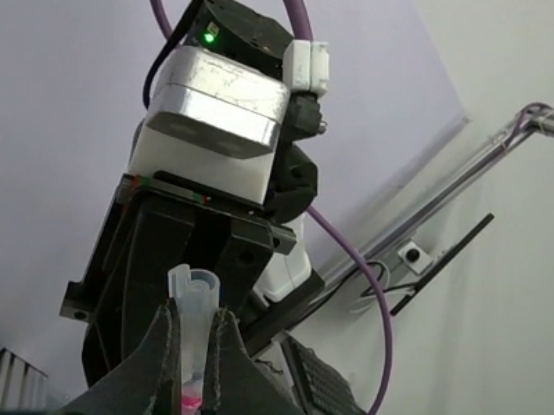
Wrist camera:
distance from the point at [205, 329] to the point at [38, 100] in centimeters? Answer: 71.0
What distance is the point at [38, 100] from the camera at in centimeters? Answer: 73.3
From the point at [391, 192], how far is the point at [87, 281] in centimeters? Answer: 83.9
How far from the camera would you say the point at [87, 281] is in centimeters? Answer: 25.4
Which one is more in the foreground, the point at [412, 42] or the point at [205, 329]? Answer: point at [205, 329]
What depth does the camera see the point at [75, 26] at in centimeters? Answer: 72.2
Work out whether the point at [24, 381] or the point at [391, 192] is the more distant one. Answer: point at [391, 192]
